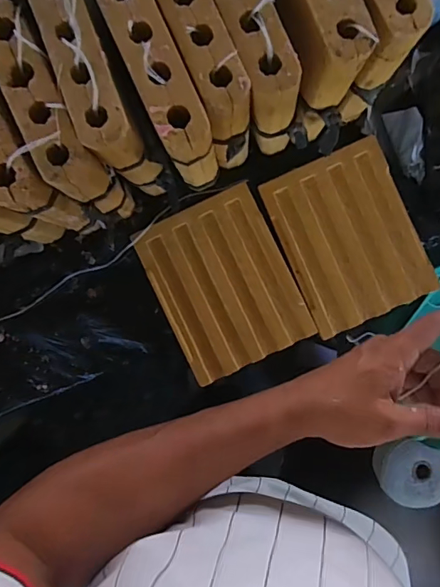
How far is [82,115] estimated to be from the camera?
1.302ft

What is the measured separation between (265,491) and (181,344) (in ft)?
0.65

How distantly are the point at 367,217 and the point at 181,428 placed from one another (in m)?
0.36

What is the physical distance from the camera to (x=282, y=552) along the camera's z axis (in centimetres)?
30.0

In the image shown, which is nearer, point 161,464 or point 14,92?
point 161,464

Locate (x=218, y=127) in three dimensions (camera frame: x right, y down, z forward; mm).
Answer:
(-1, -154, 438)

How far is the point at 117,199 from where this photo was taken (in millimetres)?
519

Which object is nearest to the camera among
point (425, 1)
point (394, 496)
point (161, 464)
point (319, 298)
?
point (161, 464)

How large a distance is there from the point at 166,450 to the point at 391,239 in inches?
15.15

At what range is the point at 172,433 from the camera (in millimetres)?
346

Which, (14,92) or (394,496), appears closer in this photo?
(14,92)

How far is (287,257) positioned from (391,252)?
128mm

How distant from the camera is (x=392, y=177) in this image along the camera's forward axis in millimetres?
572

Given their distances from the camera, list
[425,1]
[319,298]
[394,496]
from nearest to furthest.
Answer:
[425,1] → [319,298] → [394,496]

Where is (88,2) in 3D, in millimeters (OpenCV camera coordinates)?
(-109, -242, 399)

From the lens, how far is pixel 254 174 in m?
0.60

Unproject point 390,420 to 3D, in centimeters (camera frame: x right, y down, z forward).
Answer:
(12.5, 9.4, 33.4)

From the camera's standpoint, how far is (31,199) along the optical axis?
1.376 ft

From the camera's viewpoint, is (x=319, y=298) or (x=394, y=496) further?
(x=394, y=496)

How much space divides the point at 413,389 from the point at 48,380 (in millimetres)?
437

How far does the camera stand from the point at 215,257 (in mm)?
582

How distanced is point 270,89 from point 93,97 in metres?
0.15

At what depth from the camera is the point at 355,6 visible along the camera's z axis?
39.2 cm
